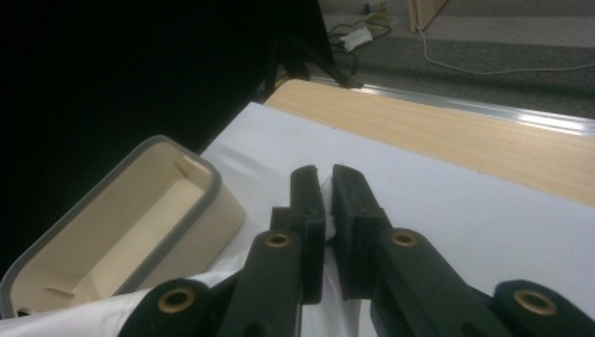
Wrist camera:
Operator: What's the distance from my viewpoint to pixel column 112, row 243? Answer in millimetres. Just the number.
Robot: 468
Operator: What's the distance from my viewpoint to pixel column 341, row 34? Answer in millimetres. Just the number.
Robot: 1913
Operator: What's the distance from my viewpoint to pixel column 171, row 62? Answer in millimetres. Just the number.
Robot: 1261
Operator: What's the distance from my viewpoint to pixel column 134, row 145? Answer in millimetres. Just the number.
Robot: 1266
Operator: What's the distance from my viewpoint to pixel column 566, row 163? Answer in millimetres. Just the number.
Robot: 319
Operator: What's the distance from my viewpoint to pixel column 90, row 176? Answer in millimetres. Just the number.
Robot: 1186
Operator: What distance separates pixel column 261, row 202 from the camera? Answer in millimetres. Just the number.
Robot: 417
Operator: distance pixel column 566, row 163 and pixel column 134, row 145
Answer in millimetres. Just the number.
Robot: 1354
